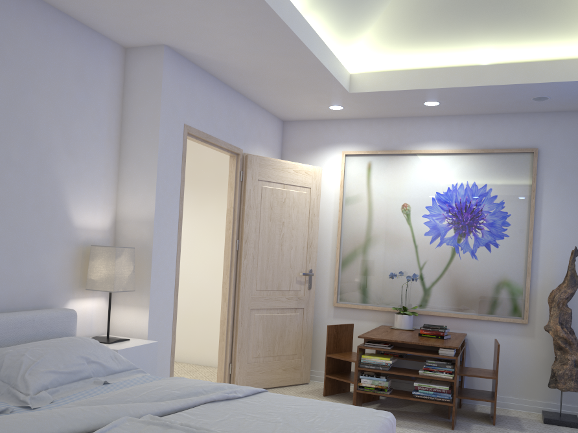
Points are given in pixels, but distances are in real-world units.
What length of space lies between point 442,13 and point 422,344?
7.74ft

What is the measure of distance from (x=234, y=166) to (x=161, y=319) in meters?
1.57

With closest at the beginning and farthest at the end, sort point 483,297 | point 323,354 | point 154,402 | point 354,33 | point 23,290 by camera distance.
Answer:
point 154,402
point 23,290
point 354,33
point 483,297
point 323,354

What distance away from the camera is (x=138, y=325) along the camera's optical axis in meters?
3.67

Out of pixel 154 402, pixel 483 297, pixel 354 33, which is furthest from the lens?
pixel 483 297

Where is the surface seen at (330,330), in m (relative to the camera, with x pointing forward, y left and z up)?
(4.86, -0.35, -0.98)

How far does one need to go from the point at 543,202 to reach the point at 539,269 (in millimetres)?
555

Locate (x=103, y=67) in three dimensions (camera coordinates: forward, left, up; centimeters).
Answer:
(366, 117, 93)

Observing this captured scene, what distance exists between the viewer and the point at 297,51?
3766 millimetres

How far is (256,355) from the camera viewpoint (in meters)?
4.87

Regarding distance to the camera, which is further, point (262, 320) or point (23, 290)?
point (262, 320)

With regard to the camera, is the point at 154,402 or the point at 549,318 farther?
the point at 549,318

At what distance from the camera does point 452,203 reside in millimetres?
5071

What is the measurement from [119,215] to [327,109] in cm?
223

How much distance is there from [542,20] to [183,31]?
242 cm

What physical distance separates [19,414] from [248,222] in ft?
9.87

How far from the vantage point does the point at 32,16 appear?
3120mm

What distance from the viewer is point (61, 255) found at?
10.9 feet

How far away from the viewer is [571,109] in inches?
188

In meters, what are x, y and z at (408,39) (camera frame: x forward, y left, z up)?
(4.40, -0.89, 1.32)

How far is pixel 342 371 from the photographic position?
16.3 ft

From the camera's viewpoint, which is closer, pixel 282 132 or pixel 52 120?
pixel 52 120

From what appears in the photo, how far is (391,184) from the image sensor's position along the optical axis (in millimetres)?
5278
